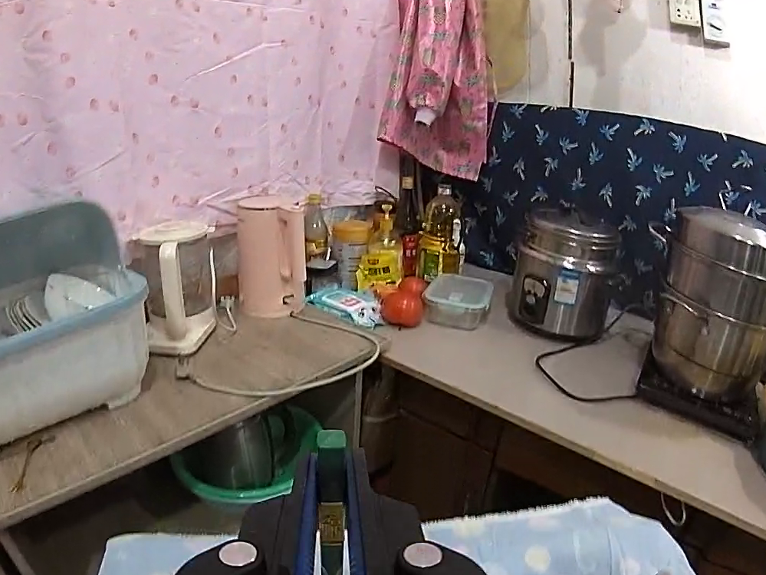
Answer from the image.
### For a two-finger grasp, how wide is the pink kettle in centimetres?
around 14 cm

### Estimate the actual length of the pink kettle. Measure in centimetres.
around 26 cm

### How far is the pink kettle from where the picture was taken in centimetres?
around 93 cm

